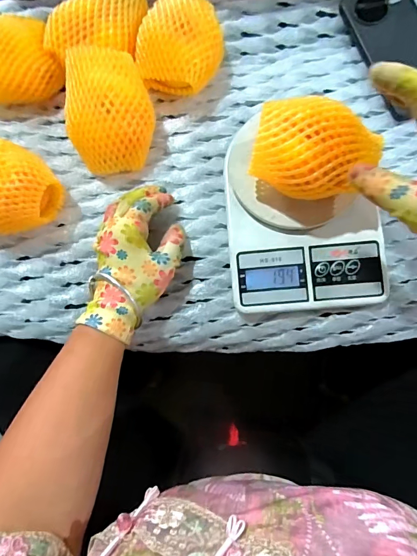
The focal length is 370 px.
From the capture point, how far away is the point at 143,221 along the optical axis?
356mm

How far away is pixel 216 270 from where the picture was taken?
15.42 inches

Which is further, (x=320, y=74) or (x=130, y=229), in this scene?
(x=320, y=74)

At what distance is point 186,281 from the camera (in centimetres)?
39.2

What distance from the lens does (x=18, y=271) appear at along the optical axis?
1.323 ft

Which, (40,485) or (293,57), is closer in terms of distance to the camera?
(40,485)

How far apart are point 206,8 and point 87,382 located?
1.301ft

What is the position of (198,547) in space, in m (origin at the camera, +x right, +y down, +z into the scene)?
(-0.006, 0.167, 0.228)

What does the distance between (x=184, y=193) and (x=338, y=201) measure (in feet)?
0.54

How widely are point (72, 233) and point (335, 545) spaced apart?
0.37 metres

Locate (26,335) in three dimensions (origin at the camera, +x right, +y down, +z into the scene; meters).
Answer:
(-0.198, 0.062, 0.399)

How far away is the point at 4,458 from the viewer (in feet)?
0.93

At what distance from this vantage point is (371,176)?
0.27m

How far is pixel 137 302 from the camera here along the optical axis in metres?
0.35

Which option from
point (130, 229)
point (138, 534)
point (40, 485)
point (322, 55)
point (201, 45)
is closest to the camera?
point (138, 534)

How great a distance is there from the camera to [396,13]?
417 millimetres

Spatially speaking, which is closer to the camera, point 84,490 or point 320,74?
point 84,490

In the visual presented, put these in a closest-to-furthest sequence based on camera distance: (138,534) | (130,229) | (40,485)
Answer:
(138,534) → (40,485) → (130,229)

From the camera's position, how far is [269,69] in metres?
0.43

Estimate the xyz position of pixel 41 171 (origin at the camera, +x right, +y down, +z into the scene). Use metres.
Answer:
(-0.169, -0.107, 0.372)

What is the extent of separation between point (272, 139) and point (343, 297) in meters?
0.17

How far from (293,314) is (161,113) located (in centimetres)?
27.7

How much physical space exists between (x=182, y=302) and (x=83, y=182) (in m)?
0.18
